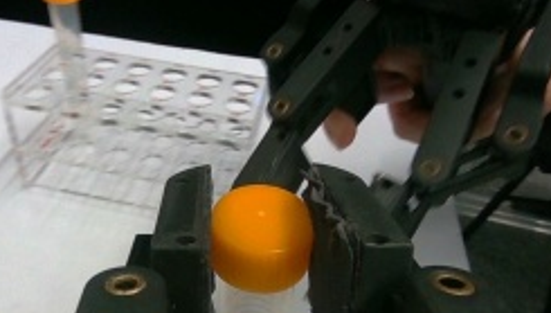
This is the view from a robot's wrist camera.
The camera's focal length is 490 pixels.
Tell me the distance from the viewpoint to the orange cap at (x=259, y=237). Measure in cm. 8.6 cm.
Tell me the distance from the viewpoint to the surface at (x=369, y=95). Measure in cm. 21.0 cm.
Tell me the distance from the viewpoint to the surface at (x=50, y=136). Measure in cm. 28.8 cm.
Tell me the distance from the viewpoint to the surface at (x=320, y=133). Measure in cm. 41.6 cm.
Tell me the distance from the viewpoint to the surface at (x=158, y=77). Measure in cm. 31.8 cm.
Tell me the distance from the viewpoint to the surface at (x=59, y=149). Measure in cm. 29.5 cm.
